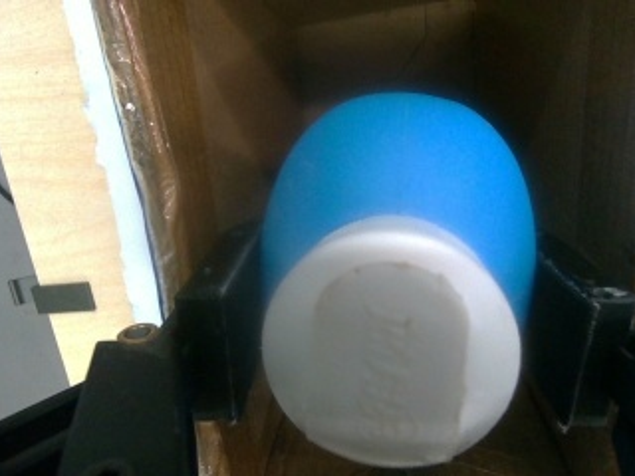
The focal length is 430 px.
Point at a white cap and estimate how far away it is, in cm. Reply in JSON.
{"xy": [391, 336], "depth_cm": 6.7}
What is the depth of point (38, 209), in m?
0.282
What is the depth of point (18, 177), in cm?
27.8
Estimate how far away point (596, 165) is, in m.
0.109
